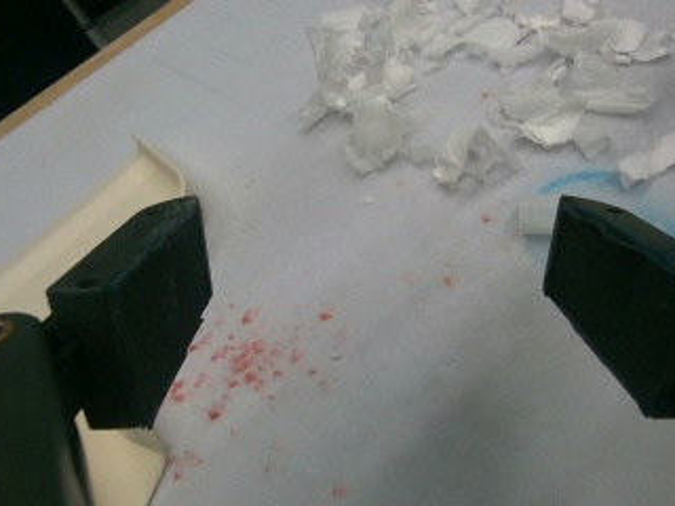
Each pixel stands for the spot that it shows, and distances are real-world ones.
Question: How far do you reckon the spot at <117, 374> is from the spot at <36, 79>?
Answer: 68.1 inches

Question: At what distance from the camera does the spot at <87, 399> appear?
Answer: 2.9 inches

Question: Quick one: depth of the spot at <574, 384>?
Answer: 4.9 inches

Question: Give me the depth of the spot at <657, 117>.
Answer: 6.6 inches

